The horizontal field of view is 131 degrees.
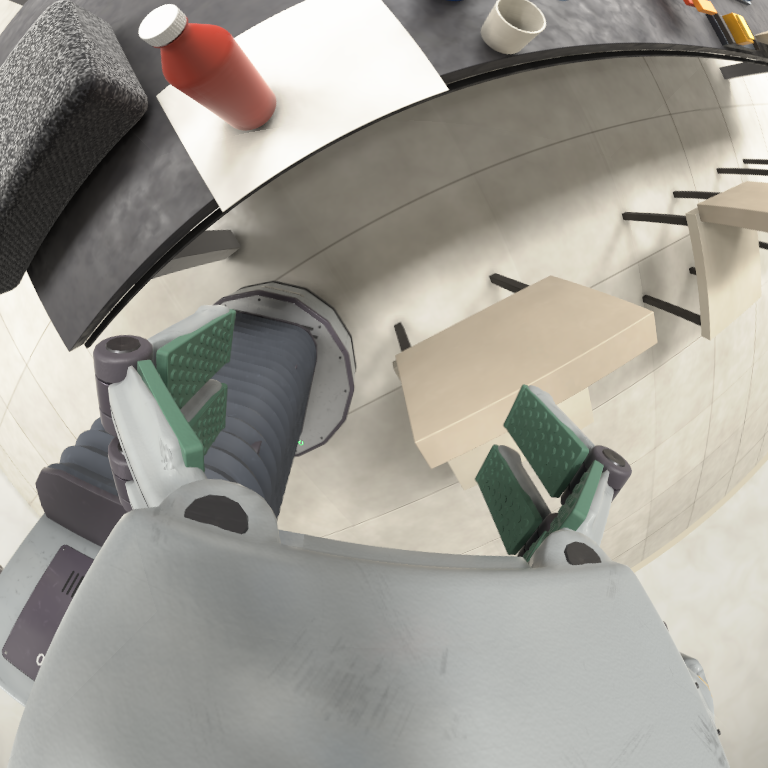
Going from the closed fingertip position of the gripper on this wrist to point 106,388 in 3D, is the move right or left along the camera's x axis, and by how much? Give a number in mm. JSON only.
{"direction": "left", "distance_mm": 58}

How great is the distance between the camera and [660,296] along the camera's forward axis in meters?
1.196

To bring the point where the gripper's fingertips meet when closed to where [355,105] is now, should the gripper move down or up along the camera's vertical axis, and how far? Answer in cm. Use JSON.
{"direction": "up", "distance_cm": 35.9}

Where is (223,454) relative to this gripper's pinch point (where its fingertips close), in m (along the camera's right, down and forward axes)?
(-0.200, 0.082, 0.262)

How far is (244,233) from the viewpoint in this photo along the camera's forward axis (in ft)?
3.418

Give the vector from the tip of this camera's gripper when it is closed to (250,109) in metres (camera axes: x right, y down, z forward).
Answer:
(-0.143, -0.314, 0.137)

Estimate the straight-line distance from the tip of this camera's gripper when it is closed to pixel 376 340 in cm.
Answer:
112.8

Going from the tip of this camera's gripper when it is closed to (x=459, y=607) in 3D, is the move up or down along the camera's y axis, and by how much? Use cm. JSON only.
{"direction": "down", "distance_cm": 1.6}

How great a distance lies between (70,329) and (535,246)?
1.396 metres

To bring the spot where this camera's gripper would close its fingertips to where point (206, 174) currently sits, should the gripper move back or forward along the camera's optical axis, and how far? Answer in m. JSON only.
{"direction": "forward", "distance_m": 0.214}

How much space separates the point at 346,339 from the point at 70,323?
0.795m

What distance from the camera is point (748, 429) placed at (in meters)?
1.690

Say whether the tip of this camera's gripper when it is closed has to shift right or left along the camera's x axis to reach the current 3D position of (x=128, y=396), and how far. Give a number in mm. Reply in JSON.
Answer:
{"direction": "left", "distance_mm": 47}

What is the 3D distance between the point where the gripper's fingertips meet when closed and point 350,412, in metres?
1.251

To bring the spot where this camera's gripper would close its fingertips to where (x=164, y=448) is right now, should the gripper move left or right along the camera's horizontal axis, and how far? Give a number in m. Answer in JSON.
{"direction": "left", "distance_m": 0.029}

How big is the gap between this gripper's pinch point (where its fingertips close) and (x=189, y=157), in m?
0.457

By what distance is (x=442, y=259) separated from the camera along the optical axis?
112.4 cm

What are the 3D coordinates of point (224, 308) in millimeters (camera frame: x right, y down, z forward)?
(-54, -26, 104)

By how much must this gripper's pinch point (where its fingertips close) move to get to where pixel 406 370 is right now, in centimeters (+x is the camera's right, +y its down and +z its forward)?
(5.2, -3.7, 56.8)

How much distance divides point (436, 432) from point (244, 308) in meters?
0.712
